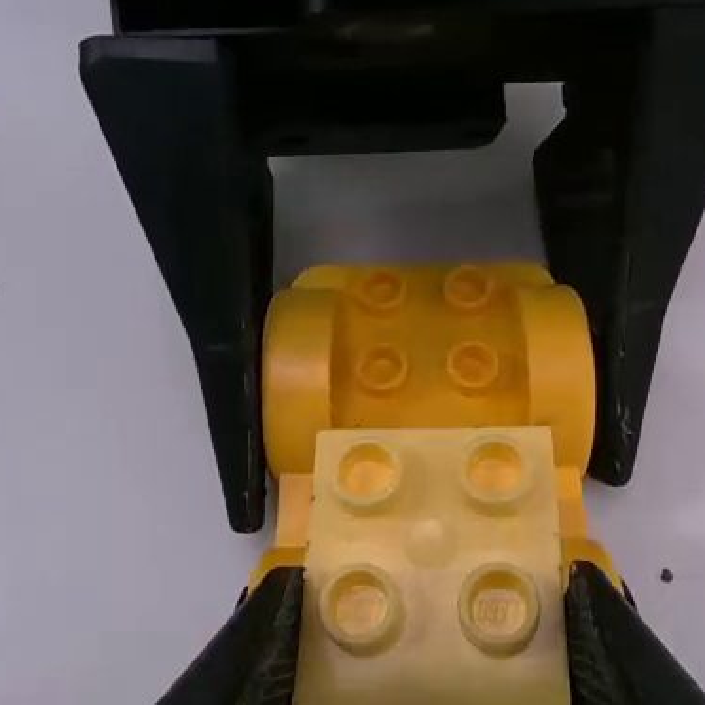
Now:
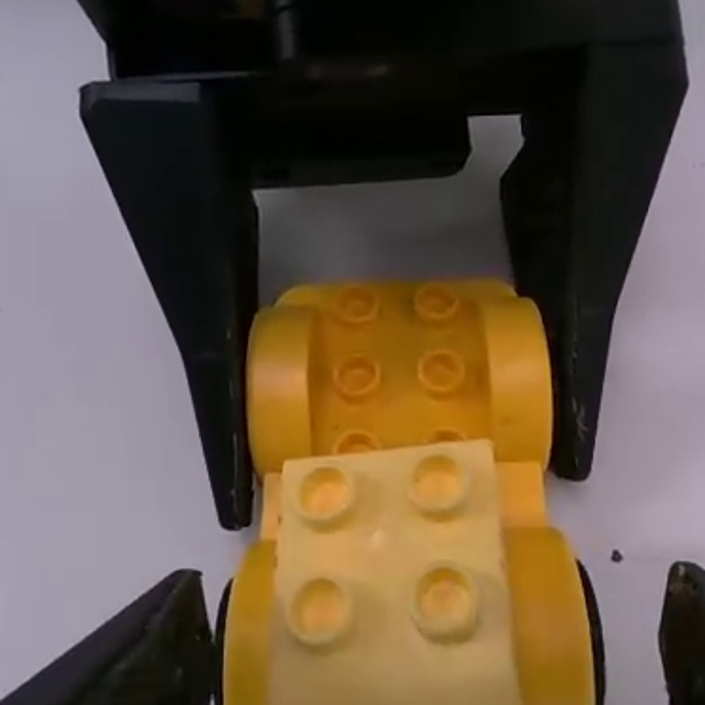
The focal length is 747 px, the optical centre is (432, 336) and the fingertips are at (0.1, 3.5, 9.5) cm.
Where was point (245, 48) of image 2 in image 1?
[266, 0]
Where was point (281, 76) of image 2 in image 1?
[305, 33]
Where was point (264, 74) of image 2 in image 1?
[287, 31]
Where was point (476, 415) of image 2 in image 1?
[511, 415]
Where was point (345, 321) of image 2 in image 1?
[370, 307]
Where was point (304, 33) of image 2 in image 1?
out of view
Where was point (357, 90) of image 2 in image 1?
[391, 50]
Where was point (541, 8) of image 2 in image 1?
out of view
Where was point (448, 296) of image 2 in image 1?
[480, 282]
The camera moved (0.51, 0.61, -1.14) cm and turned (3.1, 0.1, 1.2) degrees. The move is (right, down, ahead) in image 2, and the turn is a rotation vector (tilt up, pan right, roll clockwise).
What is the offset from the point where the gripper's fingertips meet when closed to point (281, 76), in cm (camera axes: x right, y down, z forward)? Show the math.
Same point in image 1: (305, 33)
Lens distortion: small
Without the rotation = (305, 33) rotated by (-3.1, -0.1, -1.2) degrees = (300, 82)
Parallax in x = 300 - 281 = 19 px
Pixels from centre = 300 - 432 = -132 px
Depth = (focal length * move right - pixels from centre * move ahead) / parallax = (747 * 0.51 - (-132) * (-1.14)) / 19 = (380.97 - 150.48) / 19 = 230.49 / 19 = 12.1 cm
Right of the camera = (x - centre x) * depth / focal length = (281 - 432) * 12.1 / 747 = -2.4 cm
Down from the camera = (y - centre y) * depth / focal length = (76 - 336) * 12.1 / 747 = -4.2 cm
Offset = (right, down, depth) - fingertips = (-2.4, -4.2, 12.1) - (0.1, 3.5, 9.5) = (-2.5, -7.7, 2.6) cm
If I closed now, would that point be between the fingertips? no
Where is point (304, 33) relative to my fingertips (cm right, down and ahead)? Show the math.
Same point in image 1: out of view, so can't triangulate
Depth ≈ 11.5 cm
Right of the camera = (x - centre x) * depth / focal length = (304 - 432) * 11.5 / 747 = -2.0 cm
Down from the camera = (y - centre y) * depth / focal length = (33 - 336) * 11.5 / 747 = -4.7 cm
Offset = (right, down, depth) - fingertips = (-2.0, -4.7, 11.5) - (0.1, 3.5, 9.5) = (-2.1, -8.2, 2.0) cm
If I closed now, would that point be between the fingertips? no
